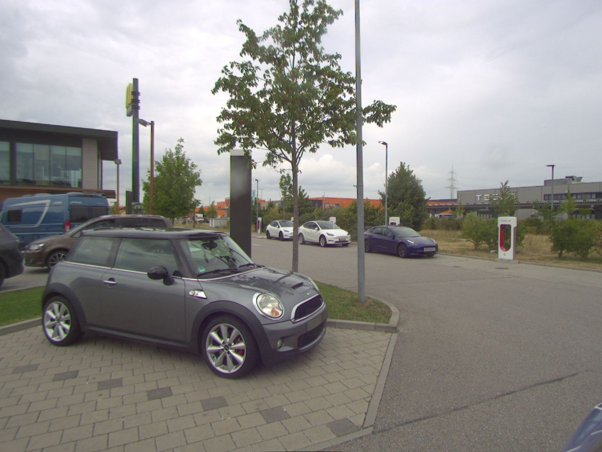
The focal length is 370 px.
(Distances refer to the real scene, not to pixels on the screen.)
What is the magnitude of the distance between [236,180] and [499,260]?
38.7 feet

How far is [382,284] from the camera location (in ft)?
29.5

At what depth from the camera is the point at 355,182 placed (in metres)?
6.59

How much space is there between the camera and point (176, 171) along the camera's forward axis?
17.7 metres

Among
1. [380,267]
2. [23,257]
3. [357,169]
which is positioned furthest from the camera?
[380,267]

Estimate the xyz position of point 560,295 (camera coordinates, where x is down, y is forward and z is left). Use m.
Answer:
(1.43, 7.89, -5.54)

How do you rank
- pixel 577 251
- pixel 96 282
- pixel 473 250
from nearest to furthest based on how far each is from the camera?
pixel 96 282 < pixel 577 251 < pixel 473 250

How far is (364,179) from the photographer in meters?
6.59

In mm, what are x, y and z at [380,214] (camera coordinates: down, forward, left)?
(-753, 26178, -5650)

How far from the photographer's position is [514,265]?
46.1 feet

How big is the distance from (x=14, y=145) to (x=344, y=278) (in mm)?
35752

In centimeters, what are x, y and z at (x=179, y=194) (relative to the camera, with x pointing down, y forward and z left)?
(-142, 1780, 576)

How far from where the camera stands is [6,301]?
658cm

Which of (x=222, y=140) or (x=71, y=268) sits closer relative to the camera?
(x=71, y=268)

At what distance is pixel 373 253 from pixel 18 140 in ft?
108

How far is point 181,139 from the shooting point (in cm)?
1838

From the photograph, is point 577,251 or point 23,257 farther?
point 577,251

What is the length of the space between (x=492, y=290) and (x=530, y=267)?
6412 mm

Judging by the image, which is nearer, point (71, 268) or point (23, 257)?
point (71, 268)

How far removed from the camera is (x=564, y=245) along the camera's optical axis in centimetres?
1521

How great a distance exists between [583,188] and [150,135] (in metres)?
78.1

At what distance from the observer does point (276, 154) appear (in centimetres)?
781

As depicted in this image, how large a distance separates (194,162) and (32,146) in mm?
24704
